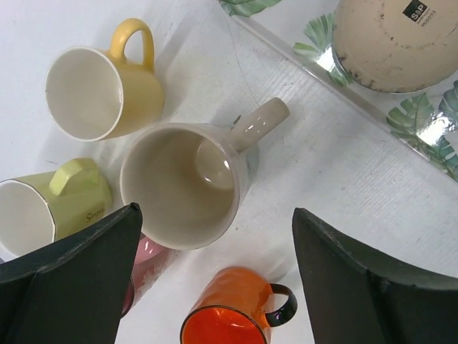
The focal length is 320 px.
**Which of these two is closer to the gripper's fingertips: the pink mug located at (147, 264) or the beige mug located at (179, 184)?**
The beige mug.

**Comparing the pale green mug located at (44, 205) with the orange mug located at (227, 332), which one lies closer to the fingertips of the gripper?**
The pale green mug.

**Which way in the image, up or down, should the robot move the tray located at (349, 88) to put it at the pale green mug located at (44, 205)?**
Down.

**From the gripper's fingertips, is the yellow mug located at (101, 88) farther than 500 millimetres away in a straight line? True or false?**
False.

